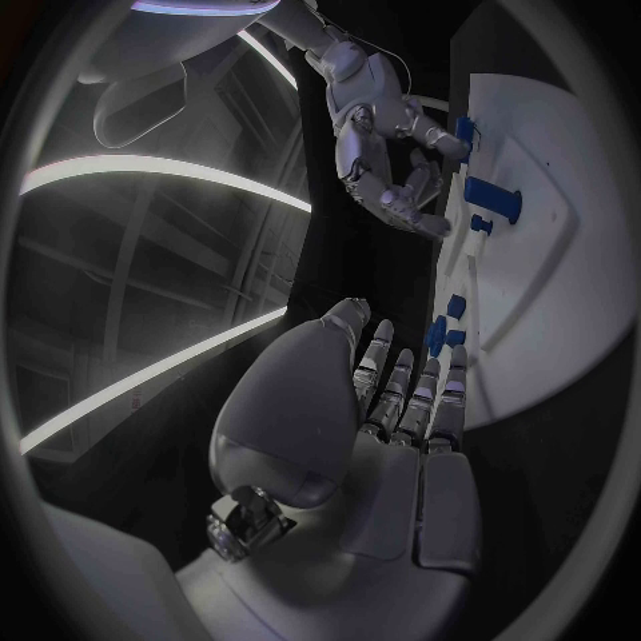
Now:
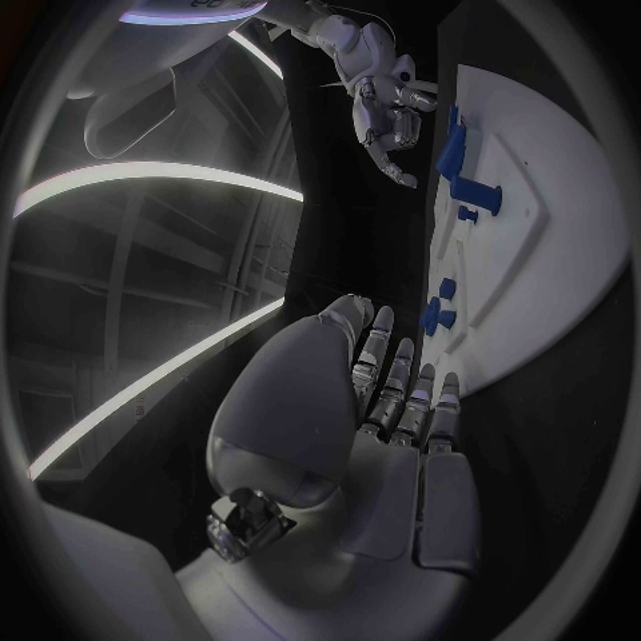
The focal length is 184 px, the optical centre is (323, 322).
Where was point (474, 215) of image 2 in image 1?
[489, 225]
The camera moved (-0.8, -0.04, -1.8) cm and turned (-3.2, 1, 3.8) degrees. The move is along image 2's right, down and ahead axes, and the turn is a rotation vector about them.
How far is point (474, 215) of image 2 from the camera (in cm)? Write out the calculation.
In image 1: (489, 225)
Lens distortion: too large to triangulate
Depth ≈ 12.4 cm
